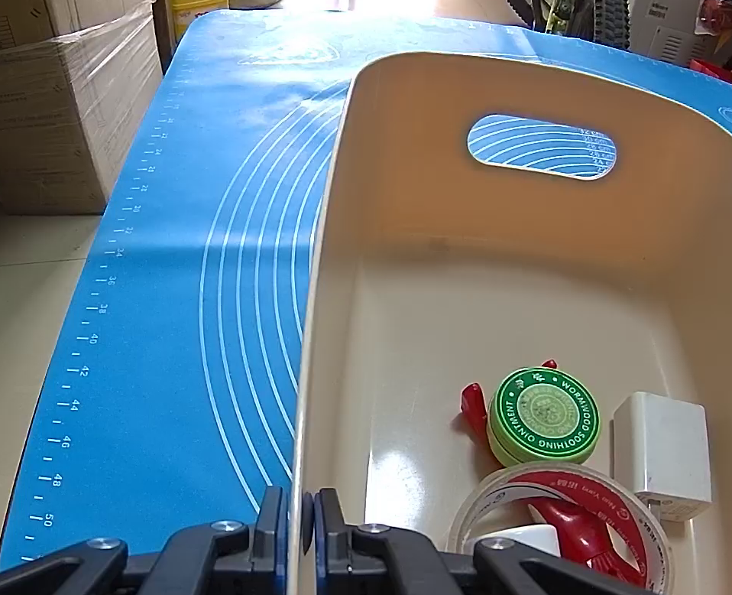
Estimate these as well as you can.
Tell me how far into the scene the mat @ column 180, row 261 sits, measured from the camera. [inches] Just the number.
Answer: 12.0
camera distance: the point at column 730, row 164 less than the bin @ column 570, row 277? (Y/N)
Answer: Y.
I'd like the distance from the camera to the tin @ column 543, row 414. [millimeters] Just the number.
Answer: 225
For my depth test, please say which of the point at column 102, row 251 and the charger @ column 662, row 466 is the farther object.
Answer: point at column 102, row 251
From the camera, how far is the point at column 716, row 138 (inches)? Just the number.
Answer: 9.6
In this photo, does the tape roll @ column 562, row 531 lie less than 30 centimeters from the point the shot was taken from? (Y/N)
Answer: Y.
